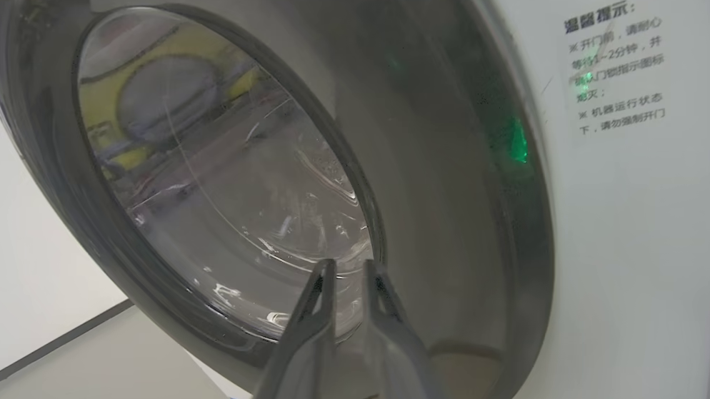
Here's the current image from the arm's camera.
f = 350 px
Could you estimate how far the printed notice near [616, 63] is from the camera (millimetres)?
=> 109
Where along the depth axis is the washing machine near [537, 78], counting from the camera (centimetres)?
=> 11.8
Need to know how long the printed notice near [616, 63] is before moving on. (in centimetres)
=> 4.0
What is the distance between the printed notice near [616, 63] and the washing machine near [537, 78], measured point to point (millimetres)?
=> 23
